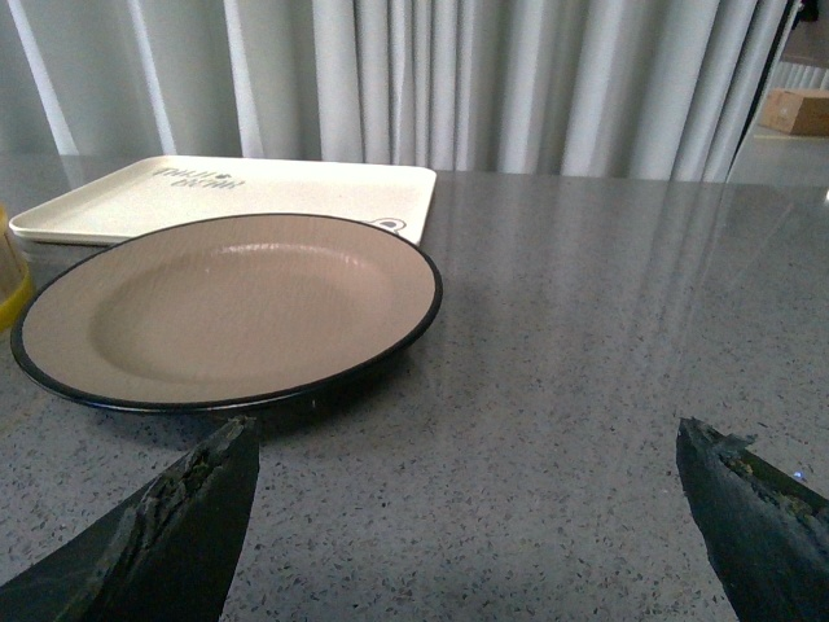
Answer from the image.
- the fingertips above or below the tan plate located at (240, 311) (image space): below
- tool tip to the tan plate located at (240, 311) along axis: 20.8 centimetres
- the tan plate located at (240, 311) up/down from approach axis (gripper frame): down 9.0 centimetres
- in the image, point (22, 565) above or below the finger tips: below
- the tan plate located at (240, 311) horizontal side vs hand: left
